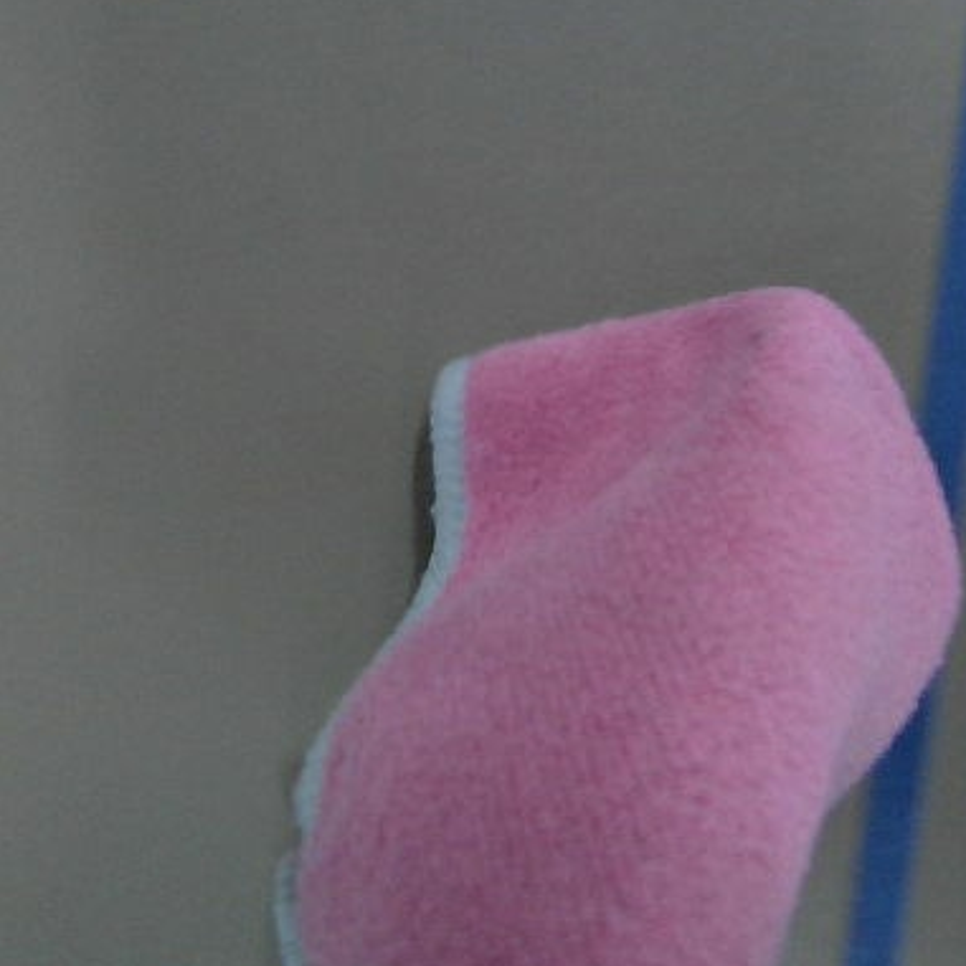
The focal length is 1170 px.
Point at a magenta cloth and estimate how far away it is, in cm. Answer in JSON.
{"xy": [685, 609], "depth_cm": 14.0}
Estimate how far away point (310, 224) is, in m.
0.207
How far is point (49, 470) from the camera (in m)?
0.212
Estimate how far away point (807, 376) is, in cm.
16.1
